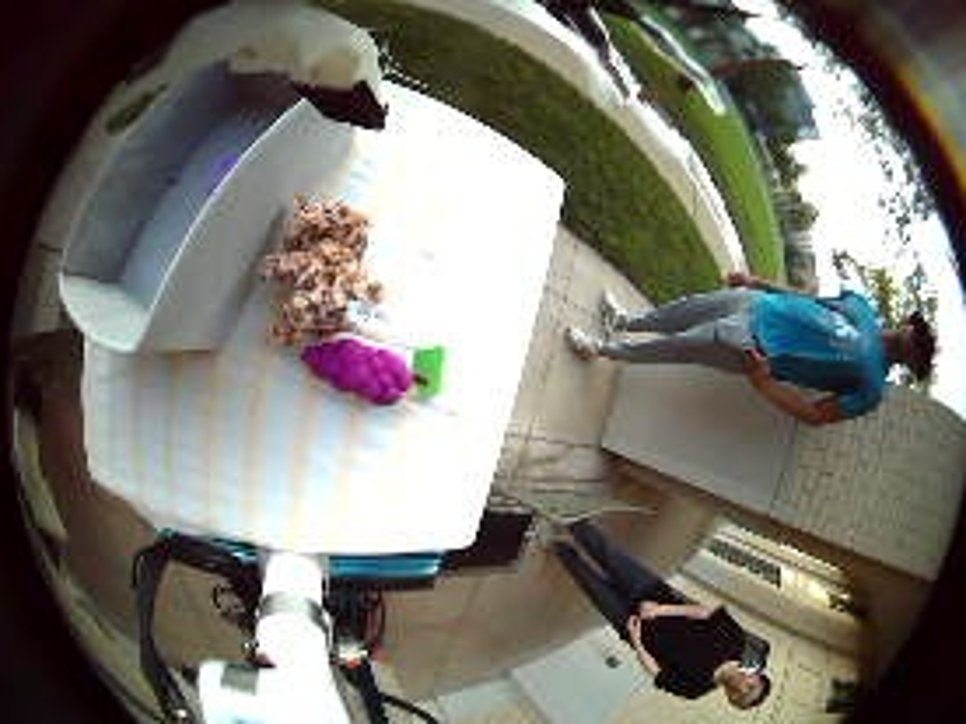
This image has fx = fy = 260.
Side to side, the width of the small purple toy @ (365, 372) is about 5.2 centimeters.
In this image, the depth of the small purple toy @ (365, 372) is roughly 25.8 centimeters.
